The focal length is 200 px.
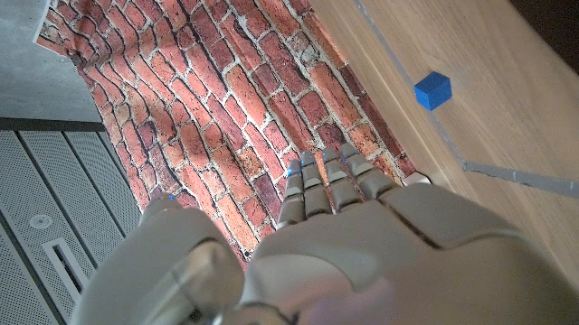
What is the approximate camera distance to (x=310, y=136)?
0.566 meters

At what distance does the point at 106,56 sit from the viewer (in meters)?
0.807

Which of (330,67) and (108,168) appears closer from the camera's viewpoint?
(330,67)

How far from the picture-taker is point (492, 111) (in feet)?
0.629

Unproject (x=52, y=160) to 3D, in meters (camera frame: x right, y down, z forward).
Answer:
(-1.403, -0.042, 1.217)

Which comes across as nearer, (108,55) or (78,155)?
(108,55)

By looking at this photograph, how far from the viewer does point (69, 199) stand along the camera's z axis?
1.179 m

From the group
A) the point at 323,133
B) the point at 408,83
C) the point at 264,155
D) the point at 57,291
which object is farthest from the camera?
the point at 57,291

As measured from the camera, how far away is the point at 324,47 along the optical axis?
57.6 centimetres

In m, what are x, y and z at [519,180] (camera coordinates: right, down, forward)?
(0.247, 0.012, 0.212)

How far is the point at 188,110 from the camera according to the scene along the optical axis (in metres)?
0.727

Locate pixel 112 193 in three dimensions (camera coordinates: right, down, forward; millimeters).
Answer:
(-1180, 163, 1378)

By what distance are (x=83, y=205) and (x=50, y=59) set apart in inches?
29.22

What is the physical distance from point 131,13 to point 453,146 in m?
1.118

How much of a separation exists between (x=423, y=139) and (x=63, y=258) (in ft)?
5.296

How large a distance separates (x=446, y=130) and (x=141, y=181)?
0.875m

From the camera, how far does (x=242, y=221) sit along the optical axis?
0.662m

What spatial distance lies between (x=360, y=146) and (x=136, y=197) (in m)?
0.793

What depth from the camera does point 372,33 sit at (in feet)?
1.073

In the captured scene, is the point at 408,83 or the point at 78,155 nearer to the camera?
the point at 408,83

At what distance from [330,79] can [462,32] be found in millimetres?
413

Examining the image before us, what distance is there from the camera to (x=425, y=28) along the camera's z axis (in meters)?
0.210

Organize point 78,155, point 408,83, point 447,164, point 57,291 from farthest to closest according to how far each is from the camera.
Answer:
point 78,155 > point 57,291 > point 447,164 > point 408,83
